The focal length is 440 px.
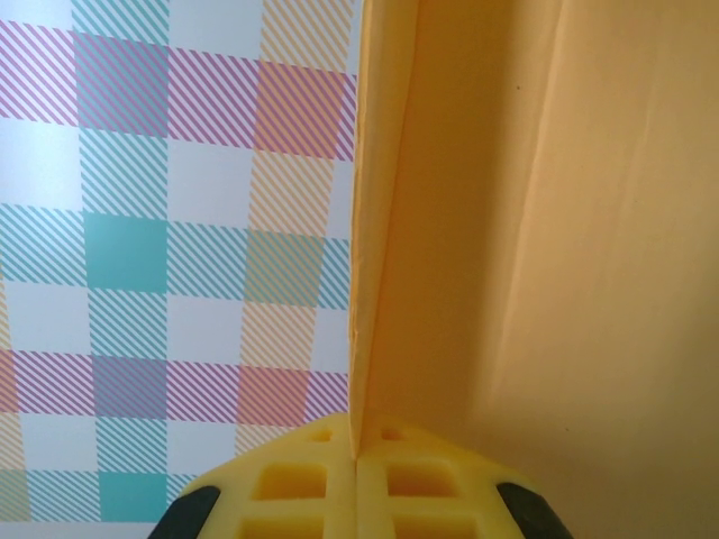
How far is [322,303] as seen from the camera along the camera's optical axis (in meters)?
0.53

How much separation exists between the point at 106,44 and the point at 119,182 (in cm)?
13.3

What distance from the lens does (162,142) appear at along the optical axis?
1.498 ft

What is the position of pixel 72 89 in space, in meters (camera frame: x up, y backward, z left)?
(0.181, -0.434, 0.279)

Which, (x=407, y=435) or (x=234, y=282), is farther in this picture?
(x=234, y=282)

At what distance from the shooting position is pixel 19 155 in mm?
449

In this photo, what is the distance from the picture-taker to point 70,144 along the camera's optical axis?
45.0 cm

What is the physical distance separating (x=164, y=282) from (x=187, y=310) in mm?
42

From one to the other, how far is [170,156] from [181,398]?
29.7 centimetres

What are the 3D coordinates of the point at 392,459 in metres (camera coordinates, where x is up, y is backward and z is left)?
(-0.031, -0.071, -0.006)

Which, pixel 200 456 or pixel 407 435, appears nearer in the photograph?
pixel 407 435

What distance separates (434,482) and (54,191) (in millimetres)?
525

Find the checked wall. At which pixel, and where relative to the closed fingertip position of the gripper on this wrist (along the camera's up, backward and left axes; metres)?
[170, 225], offset (0.086, -0.392, 0.203)

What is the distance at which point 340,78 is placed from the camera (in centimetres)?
45.1

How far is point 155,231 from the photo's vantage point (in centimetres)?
48.6

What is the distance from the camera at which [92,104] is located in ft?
1.44

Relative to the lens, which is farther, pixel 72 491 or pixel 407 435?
pixel 72 491

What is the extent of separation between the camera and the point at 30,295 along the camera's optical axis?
19.59 inches
